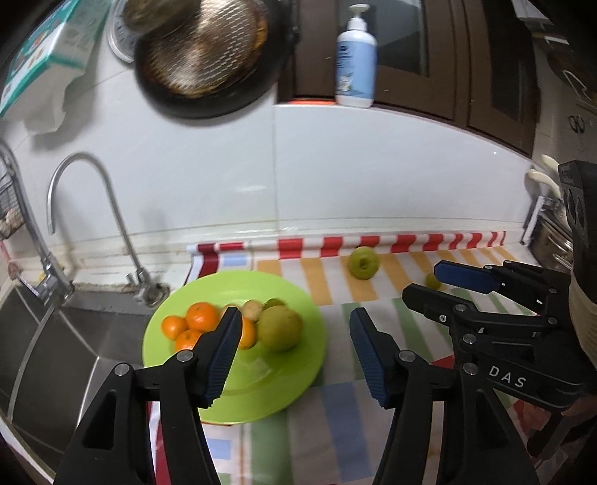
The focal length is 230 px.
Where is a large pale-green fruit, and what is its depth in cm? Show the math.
Position in the image: (279, 328)
Edges: (257, 328), (302, 328)
Apparent size = 302 − 257 = 45 px
True size ≈ 4.6 cm
Depth = focal length × true size ÷ apparent size = 230 × 4.6 ÷ 45 = 23.5 cm
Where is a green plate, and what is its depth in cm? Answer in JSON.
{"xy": [268, 388], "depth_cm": 19.5}
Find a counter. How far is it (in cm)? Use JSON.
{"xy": [336, 429], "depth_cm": 16.8}
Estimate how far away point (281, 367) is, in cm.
21.9
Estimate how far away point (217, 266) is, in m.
0.374
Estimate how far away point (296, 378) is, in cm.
20.2
